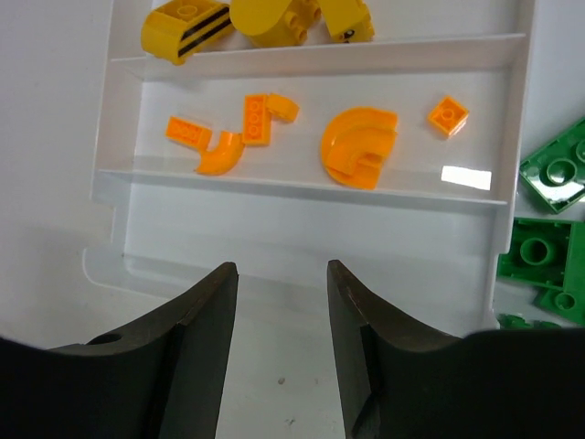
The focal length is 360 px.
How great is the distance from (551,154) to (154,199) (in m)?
0.258

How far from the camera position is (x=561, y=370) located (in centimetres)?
3.1

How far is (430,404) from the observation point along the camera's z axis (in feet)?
0.155

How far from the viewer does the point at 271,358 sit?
24.4 cm

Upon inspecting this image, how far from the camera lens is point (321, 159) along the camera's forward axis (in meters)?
0.233

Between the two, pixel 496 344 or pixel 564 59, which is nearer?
pixel 496 344

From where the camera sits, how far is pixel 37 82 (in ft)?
1.077

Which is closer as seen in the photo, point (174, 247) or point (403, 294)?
point (403, 294)

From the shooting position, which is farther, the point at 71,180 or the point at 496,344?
the point at 71,180

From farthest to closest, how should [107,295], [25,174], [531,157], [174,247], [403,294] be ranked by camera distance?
[25,174]
[107,295]
[174,247]
[403,294]
[531,157]

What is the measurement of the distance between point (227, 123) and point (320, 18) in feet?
0.304

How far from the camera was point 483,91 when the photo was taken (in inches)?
7.92

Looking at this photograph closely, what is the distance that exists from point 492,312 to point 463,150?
0.090m

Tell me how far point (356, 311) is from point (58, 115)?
34.2 cm

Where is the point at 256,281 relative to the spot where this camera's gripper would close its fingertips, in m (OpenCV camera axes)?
(-0.021, 0.021, 0.097)

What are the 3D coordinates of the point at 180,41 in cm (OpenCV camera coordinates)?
(-6.9, -11.0, 21.8)

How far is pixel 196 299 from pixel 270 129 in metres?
0.165

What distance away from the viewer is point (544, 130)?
19.2cm

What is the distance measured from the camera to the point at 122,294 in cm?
28.9

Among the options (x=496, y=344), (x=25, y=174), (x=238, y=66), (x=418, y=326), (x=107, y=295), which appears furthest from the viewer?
(x=25, y=174)

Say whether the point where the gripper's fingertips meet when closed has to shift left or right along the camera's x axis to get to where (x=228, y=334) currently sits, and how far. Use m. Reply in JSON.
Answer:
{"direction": "left", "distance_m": 0.019}

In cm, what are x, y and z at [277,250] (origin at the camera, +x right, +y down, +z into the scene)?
(-1.1, 1.9, 24.2)

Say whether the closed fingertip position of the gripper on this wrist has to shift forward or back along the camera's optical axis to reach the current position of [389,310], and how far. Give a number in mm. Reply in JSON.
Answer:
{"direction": "back", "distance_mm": 58}

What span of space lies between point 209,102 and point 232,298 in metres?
0.173

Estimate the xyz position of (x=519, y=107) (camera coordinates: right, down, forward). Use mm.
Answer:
(107, -54, 169)

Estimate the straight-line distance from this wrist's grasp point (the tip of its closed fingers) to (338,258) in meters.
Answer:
0.085

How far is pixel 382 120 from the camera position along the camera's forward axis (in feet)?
0.687
